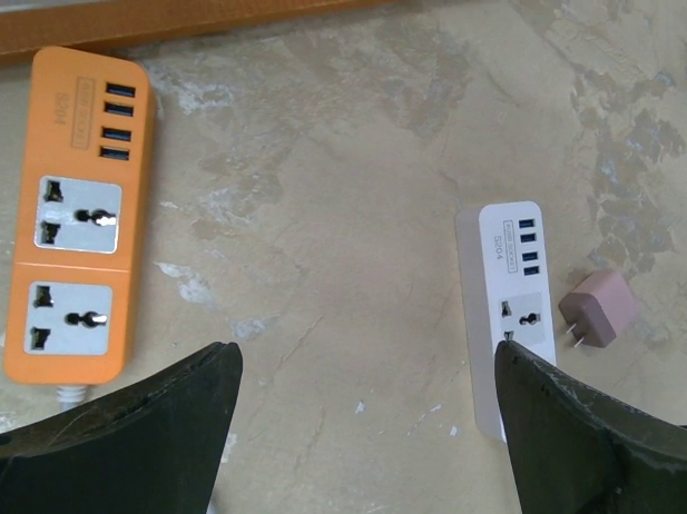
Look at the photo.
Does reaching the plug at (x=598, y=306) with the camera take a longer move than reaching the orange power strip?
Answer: Yes
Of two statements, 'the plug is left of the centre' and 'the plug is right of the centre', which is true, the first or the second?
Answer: The second
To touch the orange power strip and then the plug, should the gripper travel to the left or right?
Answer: Right
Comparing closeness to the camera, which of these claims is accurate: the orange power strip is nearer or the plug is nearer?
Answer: The orange power strip is nearer
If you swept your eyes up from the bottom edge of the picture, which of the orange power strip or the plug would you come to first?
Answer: The plug
